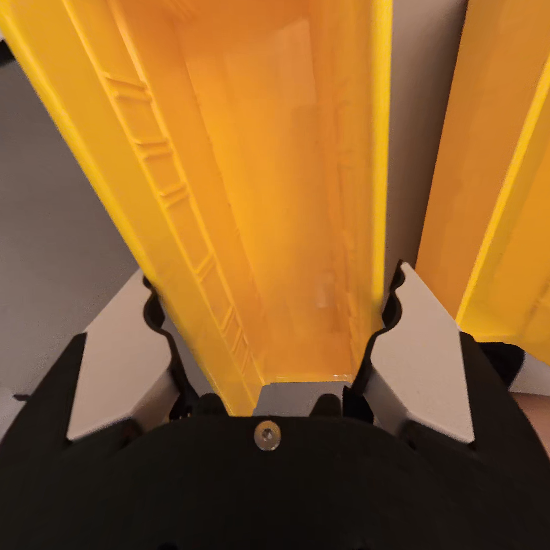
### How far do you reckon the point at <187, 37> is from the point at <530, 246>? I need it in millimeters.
312 mm

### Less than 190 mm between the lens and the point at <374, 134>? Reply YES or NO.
YES

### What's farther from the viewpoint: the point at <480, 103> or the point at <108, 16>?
The point at <480, 103>

